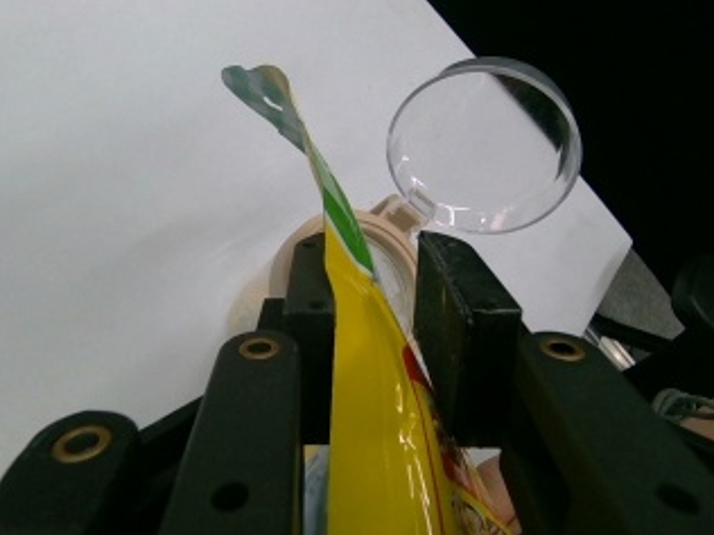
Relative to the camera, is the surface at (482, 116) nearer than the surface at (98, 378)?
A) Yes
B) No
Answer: A
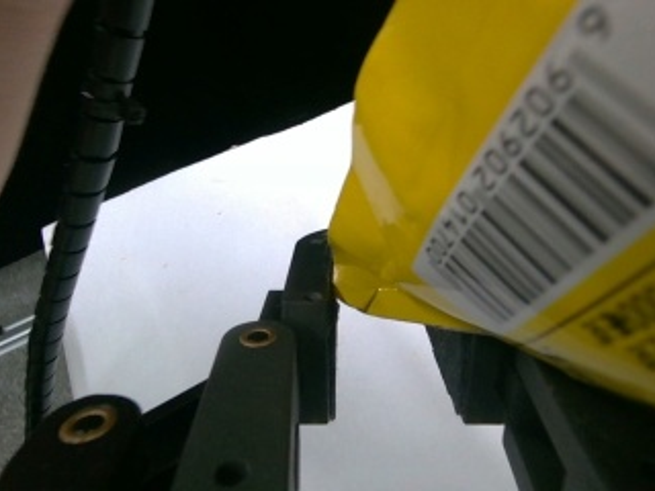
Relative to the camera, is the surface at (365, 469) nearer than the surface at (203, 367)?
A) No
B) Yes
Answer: B
